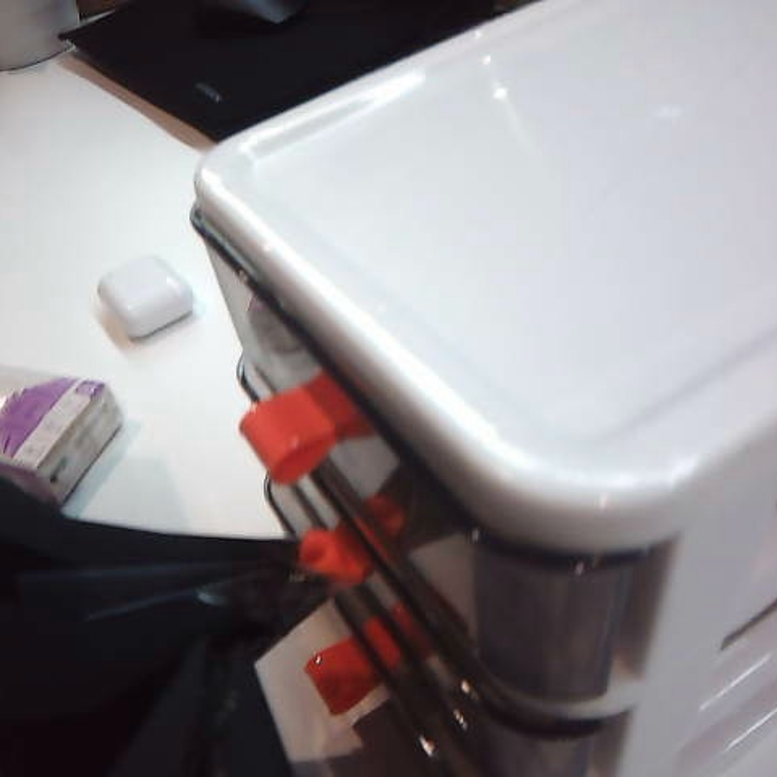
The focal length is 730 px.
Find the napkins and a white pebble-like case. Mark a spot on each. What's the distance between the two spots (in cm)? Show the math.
Napkins: pixel (33, 421), depth ≈ 31.8 cm
White pebble-like case: pixel (143, 297), depth ≈ 38.9 cm
Difference in the image plane ≈ 7.1 cm
Depth difference = 38.9 - 31.8 = 7.1 cm
Distance = √(difference in the image plane² + depth difference²) = √(7.1² + 7.1²) = 10.0 cm
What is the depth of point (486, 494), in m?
0.095
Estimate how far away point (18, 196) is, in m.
0.557
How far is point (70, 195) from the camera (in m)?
0.542
